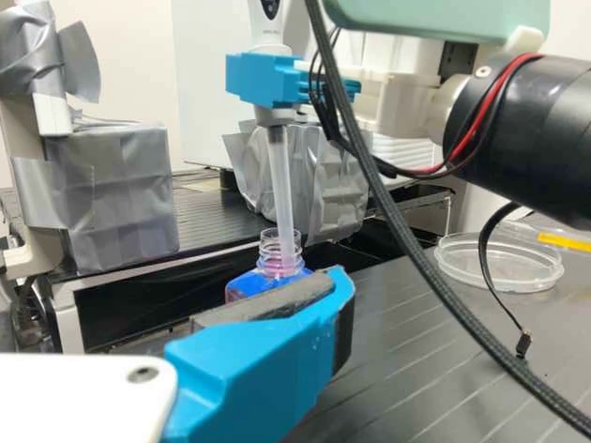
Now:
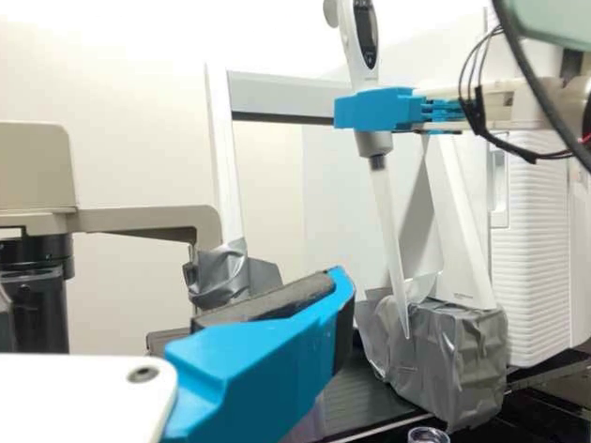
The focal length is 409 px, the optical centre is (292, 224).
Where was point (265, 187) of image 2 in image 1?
[134, 25]
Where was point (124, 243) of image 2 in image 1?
out of view
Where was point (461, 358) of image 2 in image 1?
[323, 172]
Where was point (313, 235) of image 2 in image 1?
[185, 69]
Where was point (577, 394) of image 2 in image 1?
[434, 225]
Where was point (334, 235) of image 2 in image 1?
[207, 67]
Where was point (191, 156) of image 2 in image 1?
out of view
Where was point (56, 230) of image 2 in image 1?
out of view
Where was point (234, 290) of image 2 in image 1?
[37, 68]
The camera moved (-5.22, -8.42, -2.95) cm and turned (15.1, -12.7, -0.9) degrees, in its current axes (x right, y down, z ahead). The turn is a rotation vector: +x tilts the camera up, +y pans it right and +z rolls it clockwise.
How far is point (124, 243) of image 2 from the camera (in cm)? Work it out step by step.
Same point in image 1: out of view, so can't triangulate
Depth: about 100.8 cm
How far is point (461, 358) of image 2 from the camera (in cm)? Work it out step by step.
Same point in image 1: (323, 172)
Lens distortion: small
With the camera's turn undone = (323, 172) rotated by (-15.1, 12.7, 0.9) degrees = (418, 282)
Parallax in y = 282 - 358 = -76 px
Pixels from centre = 282 - 224 = 58 px
Depth = (focal length * move down - pixels from centre * move ahead) / parallax = (409 * (-8.42) - 58 * (-2.95)) / (-76) = (-3443.78 - (-171.1)) / (-76) = -3272.68 / (-76) = 43.1 cm
